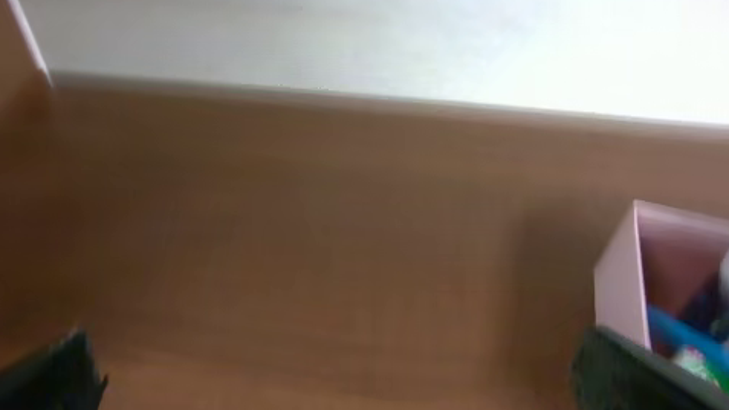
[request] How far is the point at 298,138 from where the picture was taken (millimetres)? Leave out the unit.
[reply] 620
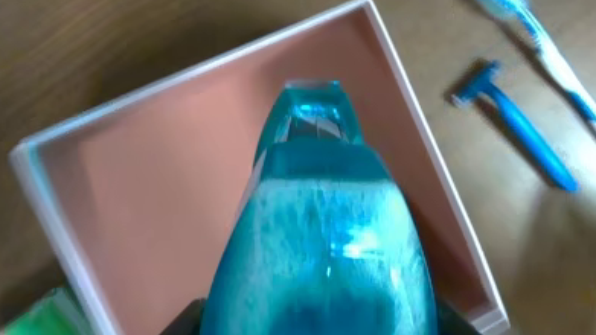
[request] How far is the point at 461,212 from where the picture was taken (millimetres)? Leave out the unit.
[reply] 267
